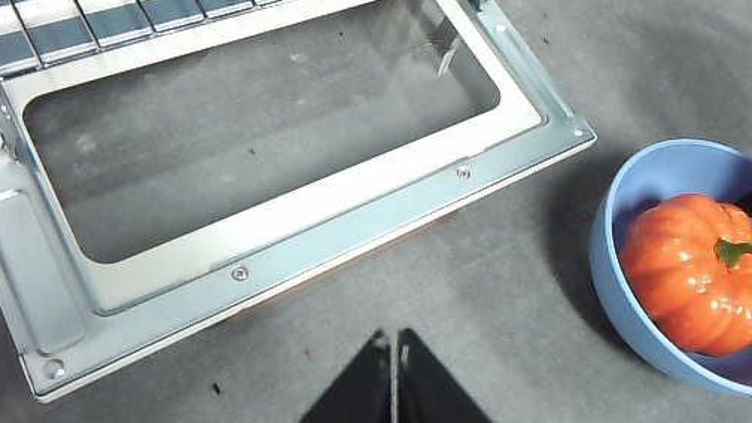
<question>Suppose the gripper extends 40cm forward. Do the fingertips end up short of the point level with the pumpkin? (Y/N)</question>
<answer>N</answer>
<question>Tell me: right or left, which direction moves the gripper toward the pumpkin?</question>
<answer>right</answer>
